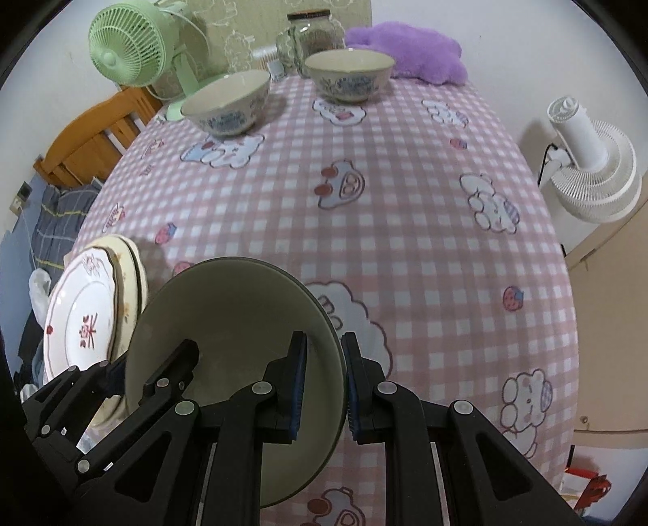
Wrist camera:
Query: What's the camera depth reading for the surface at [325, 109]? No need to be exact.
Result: 293 millimetres.
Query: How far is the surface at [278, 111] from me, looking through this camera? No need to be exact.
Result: 303 millimetres.
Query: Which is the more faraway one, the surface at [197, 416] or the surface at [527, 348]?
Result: The surface at [527, 348].
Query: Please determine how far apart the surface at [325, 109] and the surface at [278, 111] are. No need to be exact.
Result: 70 millimetres.
